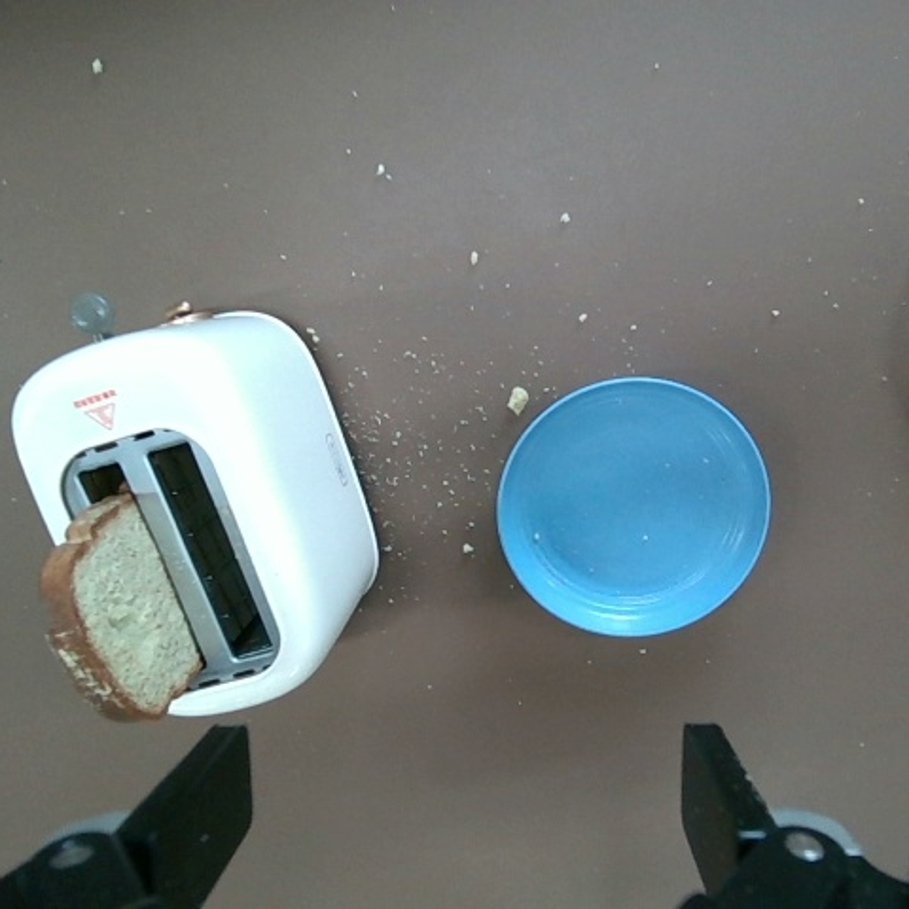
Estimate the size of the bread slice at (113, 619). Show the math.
Physical size ≈ 10.6 cm
Edge pixels: (73, 522), (154, 718)
Size in the image = √((154 − 73)² + (718 − 522)²) = 212 px
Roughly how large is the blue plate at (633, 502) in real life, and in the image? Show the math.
Physical size ≈ 19.7 cm
Edge pixels: (499, 507), (769, 507)
Size in the image = 769 − 499 = 270 px
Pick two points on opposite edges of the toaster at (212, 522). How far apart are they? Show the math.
Physical size ≈ 21.5 cm
Edge pixels: (134, 332), (282, 693)
Size in the image = √((282 − 134)² + (693 − 332)²) = 390 px
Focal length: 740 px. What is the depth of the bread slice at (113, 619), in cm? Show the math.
Depth = focal length × physical size / size in the image = 740 × 10.6 / 212 = 37.0 cm
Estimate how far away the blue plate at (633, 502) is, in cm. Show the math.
Depth = focal length × physical size / size in the image = 740 × 19.7 / 270 = 54.0 cm
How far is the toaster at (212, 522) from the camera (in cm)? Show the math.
Depth = focal length × physical size / size in the image = 740 × 21.5 / 390 = 40.8 cm
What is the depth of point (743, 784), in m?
0.123
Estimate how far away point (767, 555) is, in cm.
56.5
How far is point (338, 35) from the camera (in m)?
0.482
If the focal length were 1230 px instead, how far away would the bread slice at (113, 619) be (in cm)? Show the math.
Depth = focal length × physical size / size in the image = 1230 × 10.6 / 212 = 61.5 cm
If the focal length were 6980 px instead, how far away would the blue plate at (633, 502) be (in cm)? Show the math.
Depth = focal length × physical size / size in the image = 6980 × 19.7 / 270 = 509.3 cm
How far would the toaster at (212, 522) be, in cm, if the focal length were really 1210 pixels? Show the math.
Depth = focal length × physical size / size in the image = 1210 × 21.5 / 390 = 66.7 cm
